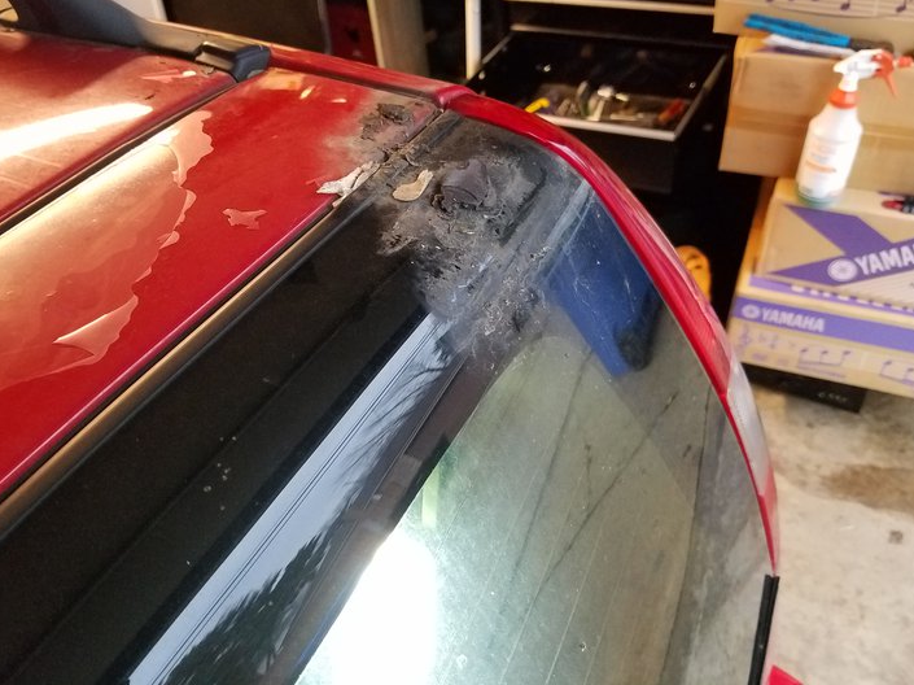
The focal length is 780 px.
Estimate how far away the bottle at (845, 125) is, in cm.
141.6
